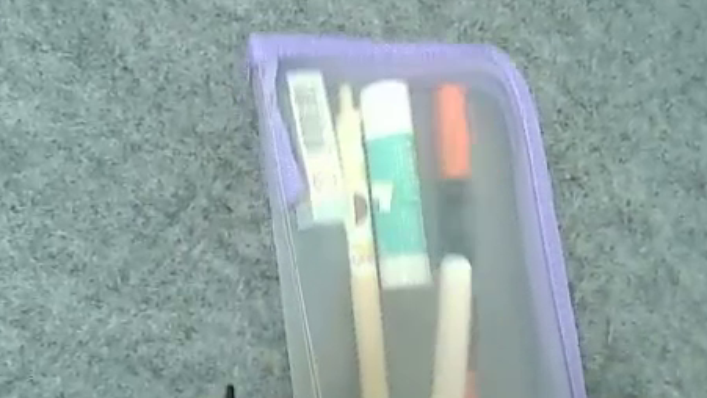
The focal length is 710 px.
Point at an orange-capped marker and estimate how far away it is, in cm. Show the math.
Position in the image: (453, 138)
Edge pixels: (448, 83), (455, 177)
Span in pixels = √((455 − 448)² + (177 − 83)²) = 94 px
True span ≈ 4.0 cm
Depth = focal length × true span / span in pixels = 710 × 4.0 / 94 = 30.2 cm
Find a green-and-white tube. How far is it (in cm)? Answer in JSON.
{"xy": [394, 185], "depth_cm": 28.9}
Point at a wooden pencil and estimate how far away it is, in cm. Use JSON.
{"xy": [367, 312], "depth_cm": 28.3}
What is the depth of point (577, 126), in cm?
31.6
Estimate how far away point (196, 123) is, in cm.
27.1
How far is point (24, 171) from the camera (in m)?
0.253
